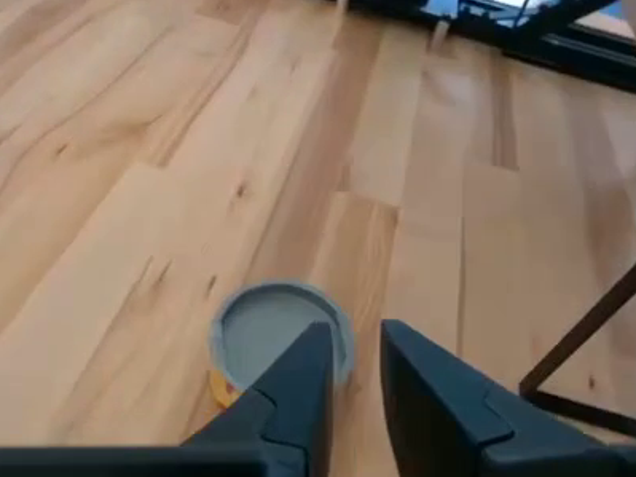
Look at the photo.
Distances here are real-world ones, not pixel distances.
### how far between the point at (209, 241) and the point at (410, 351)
About 8.9 inches.

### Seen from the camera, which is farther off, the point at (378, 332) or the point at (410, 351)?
The point at (378, 332).

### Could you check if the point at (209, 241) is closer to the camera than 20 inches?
Yes.

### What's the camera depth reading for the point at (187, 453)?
About 1.4 inches.

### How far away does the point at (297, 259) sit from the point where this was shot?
About 12.0 inches.

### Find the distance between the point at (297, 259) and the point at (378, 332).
About 2.5 inches.

